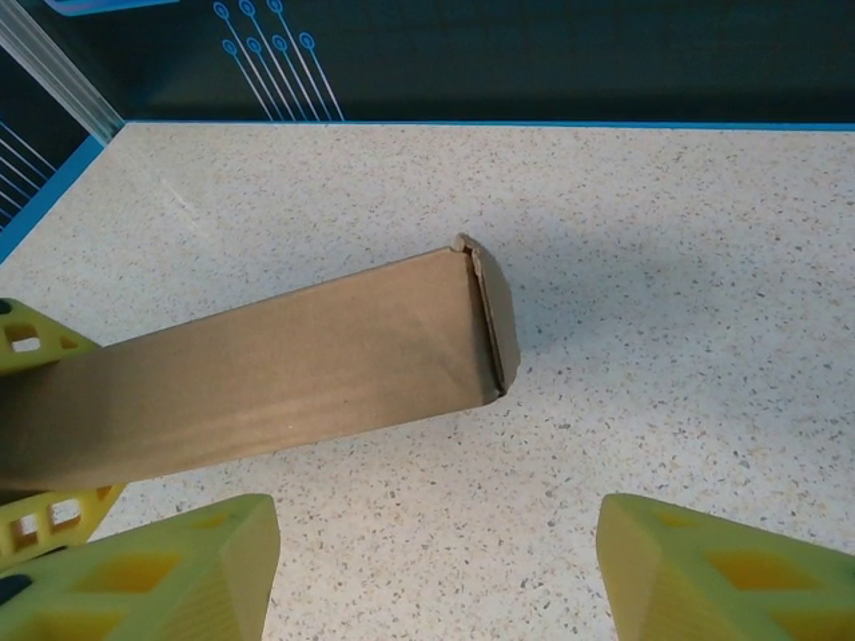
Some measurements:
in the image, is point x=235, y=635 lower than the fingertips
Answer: Yes
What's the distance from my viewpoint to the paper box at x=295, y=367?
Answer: About 0.154 m
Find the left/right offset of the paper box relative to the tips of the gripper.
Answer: Left 0.041 m
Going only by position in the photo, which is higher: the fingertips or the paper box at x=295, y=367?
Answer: The paper box at x=295, y=367
